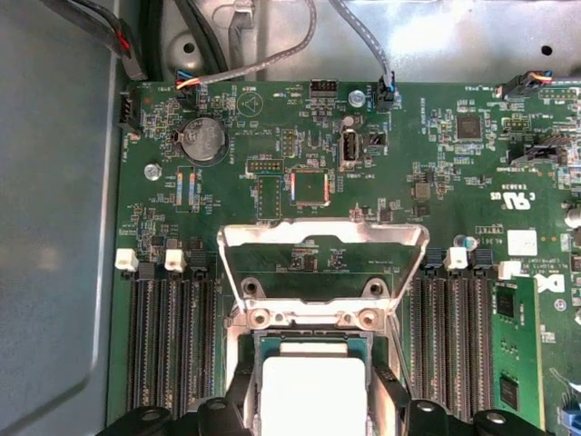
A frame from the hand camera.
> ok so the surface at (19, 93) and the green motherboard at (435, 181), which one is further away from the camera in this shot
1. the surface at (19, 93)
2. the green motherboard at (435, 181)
2.
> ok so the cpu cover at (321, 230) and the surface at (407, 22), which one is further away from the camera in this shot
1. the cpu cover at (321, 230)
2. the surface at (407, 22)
2.
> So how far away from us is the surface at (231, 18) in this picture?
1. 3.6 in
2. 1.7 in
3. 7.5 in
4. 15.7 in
3.
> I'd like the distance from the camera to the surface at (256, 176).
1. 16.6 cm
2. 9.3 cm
1.
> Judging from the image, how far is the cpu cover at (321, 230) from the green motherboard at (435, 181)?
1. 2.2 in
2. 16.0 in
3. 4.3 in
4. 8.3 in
1.
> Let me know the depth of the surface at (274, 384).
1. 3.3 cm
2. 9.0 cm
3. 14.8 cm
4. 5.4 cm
3.
